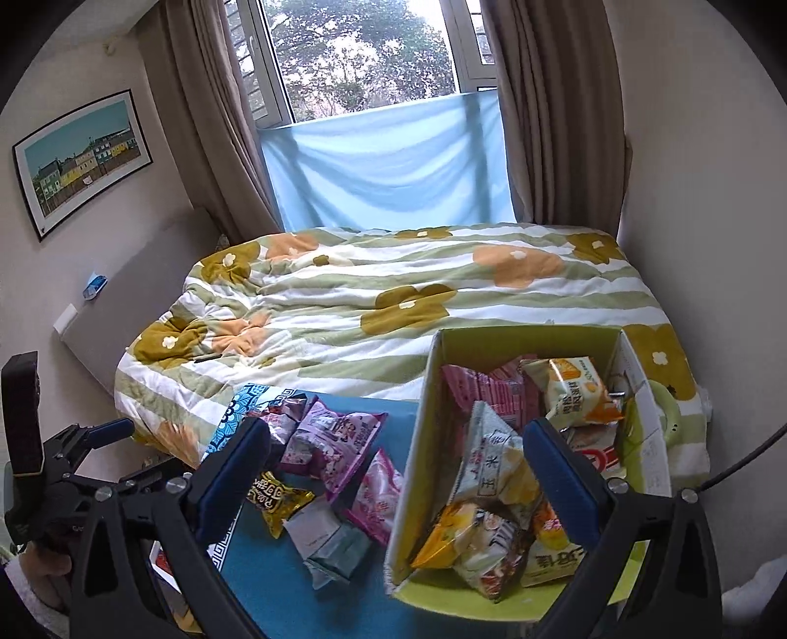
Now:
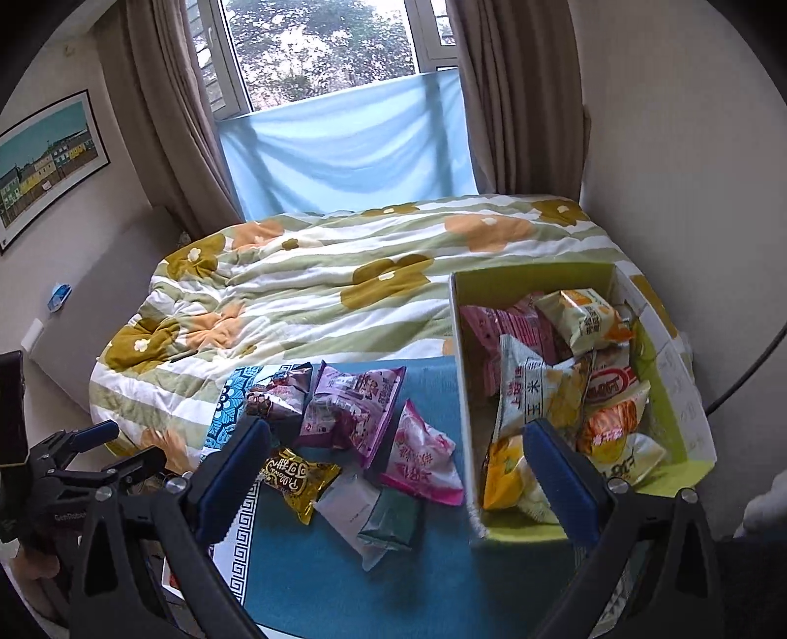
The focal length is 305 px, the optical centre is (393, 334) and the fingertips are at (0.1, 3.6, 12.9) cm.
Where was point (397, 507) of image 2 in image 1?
[349, 543]
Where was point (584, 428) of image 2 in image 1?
[540, 509]
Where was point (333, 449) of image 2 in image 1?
[310, 478]
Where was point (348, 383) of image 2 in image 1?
[327, 424]
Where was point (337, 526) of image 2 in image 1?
[298, 546]
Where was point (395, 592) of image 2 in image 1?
[336, 614]
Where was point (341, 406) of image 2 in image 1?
[315, 445]
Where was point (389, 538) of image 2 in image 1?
[333, 569]
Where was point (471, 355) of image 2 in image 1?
[452, 410]
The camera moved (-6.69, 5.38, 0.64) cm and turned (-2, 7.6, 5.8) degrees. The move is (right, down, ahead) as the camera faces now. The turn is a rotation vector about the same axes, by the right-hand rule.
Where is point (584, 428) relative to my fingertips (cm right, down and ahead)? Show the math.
Same point in image 1: (540, 509)
Lens distortion: large, but it has little effect on this depth
Without the rotation = (540, 509) rotated by (2, -7.6, -5.8) degrees = (506, 474)
Disparity in x = 506 - 584 = -78 px
Pixels from centre = 506 - 393 = 113 px
Depth = (focal length × move right - pixels from centre × move ahead) / disparity = (305 × (-6.69) - 113 × 0.64) / (-78) = (-2040.45 - 72.32) / (-78) = -2112.77 / (-78) = 27.1 cm
Right of the camera ≈ 20.7 cm
Down from the camera ≈ 10.2 cm
From the fingertips = (right, down, depth) - fingertips = (20.7, 10.2, 27.1) - (0.1, 3.6, 12.9) = (20.6, 6.6, 14.2) cm
Between the fingers? no
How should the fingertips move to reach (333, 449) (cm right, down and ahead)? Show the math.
Same point in image 1: (310, 478)
Lens distortion: too large to triangulate
Estimated depth ≈ 34.8 cm
Right of the camera ≈ -7.3 cm
Down from the camera ≈ 14.1 cm
From the fingertips = (right, down, depth) - fingertips = (-7.3, 14.1, 34.8) - (0.1, 3.6, 12.9) = (-7.4, 10.5, 21.9) cm
Between the fingers? no
